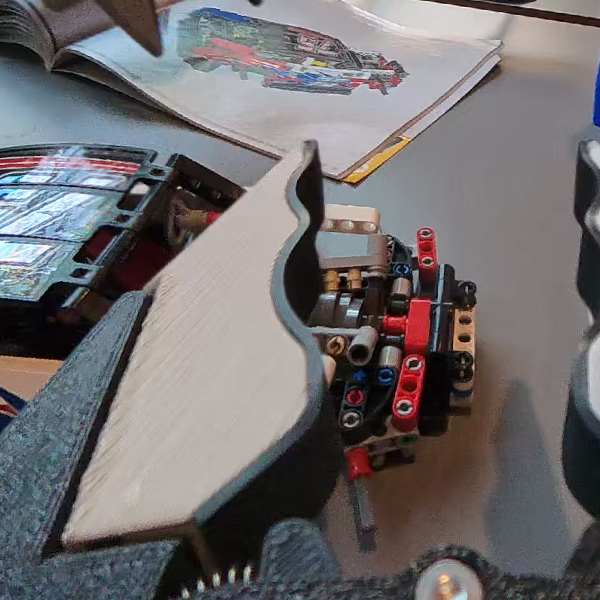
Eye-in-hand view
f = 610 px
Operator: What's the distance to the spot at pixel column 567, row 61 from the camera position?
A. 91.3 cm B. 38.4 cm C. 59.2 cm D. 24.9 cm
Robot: B
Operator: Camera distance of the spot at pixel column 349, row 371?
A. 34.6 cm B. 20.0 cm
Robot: B
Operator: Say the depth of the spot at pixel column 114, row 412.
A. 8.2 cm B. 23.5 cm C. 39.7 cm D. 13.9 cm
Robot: A
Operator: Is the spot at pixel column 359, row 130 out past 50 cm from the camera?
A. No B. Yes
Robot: A
